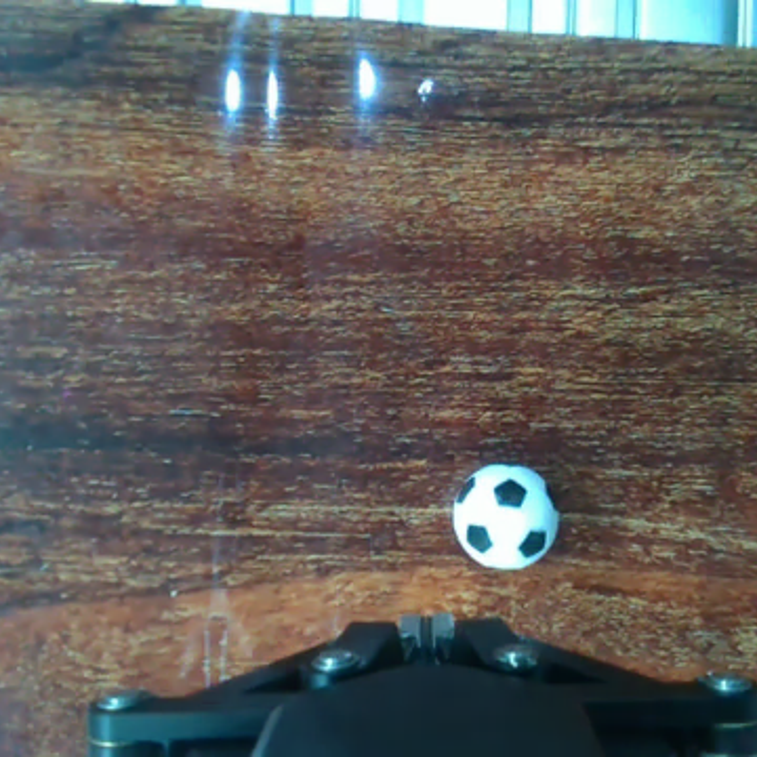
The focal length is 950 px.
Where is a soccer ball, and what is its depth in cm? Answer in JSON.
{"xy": [505, 516], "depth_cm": 30.8}
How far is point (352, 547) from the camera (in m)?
0.335
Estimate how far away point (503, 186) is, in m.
0.346
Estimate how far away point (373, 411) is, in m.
0.338
